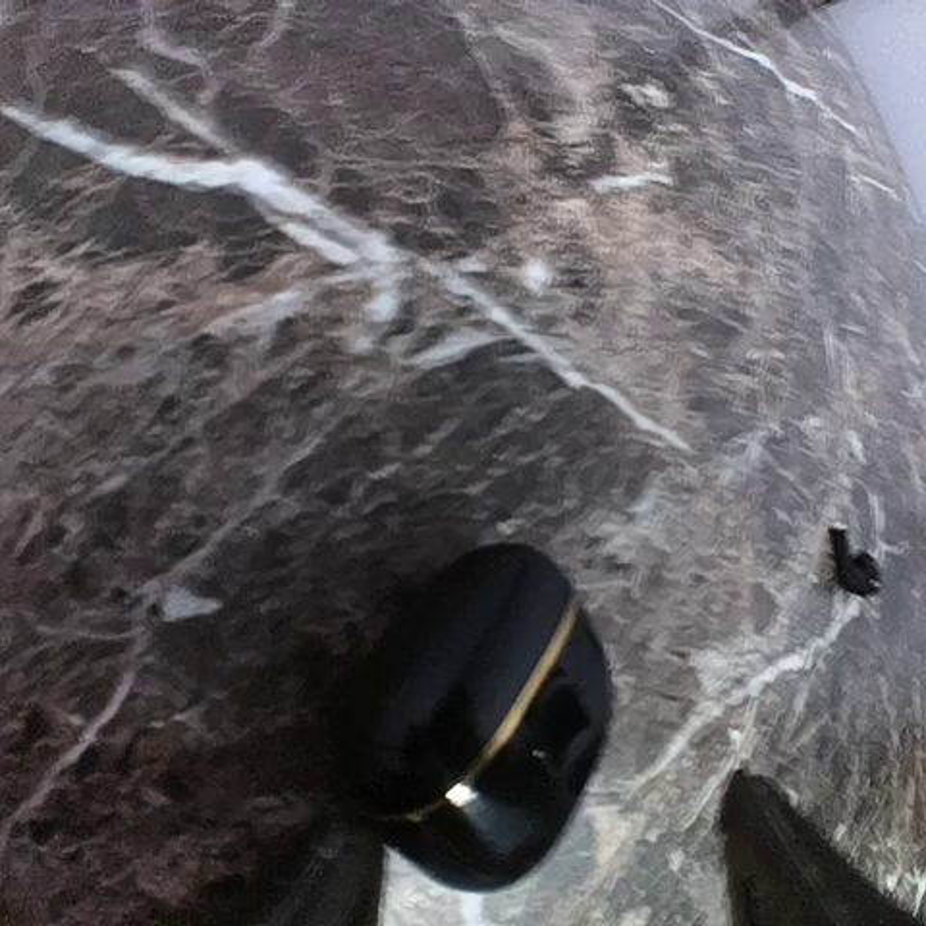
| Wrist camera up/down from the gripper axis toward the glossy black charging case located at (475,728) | up |
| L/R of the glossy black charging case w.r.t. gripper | left |
